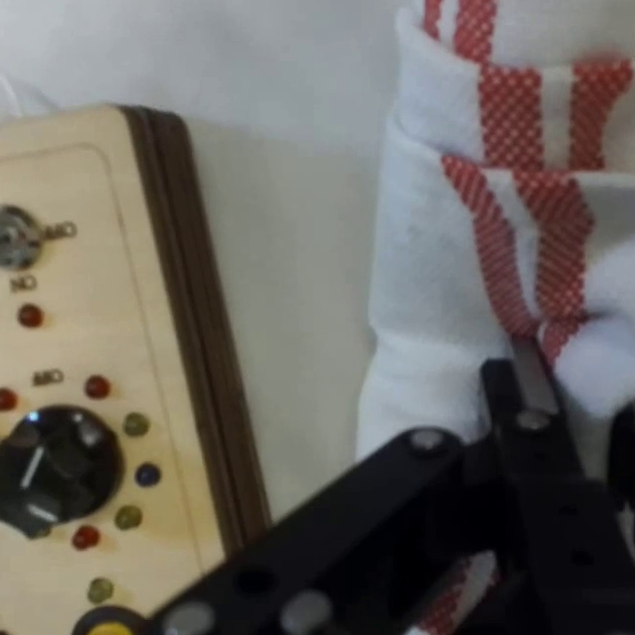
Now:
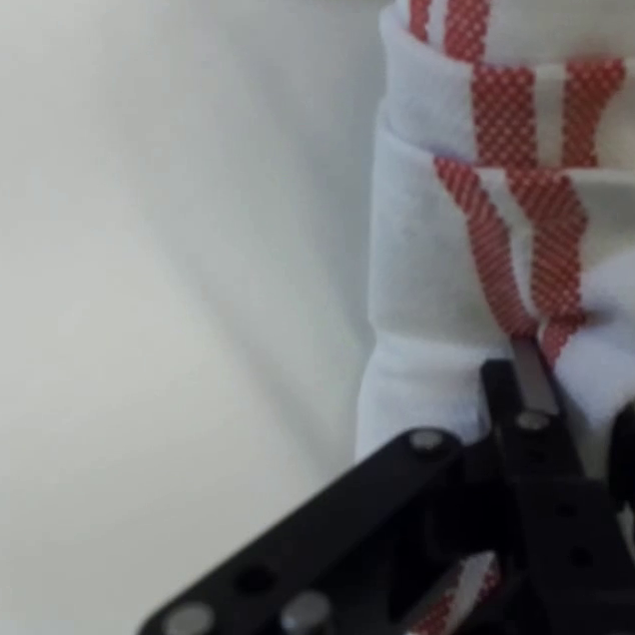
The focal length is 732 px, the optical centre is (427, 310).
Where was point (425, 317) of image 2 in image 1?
moved
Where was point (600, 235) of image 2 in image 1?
moved
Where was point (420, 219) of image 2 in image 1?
moved
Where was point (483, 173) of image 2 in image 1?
moved
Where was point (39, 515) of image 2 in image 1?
out of view
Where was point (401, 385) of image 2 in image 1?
moved
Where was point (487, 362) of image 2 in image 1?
moved
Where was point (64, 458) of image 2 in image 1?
out of view
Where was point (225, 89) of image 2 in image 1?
out of view
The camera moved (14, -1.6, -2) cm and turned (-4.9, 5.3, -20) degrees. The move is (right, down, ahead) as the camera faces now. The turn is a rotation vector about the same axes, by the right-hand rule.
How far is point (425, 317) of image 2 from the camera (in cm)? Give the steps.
Match in image 1: it moved, so can't triangulate
Depth ≈ 15.7 cm
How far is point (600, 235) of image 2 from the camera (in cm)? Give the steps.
Match in image 1: it moved, so can't triangulate
Depth ≈ 13.6 cm
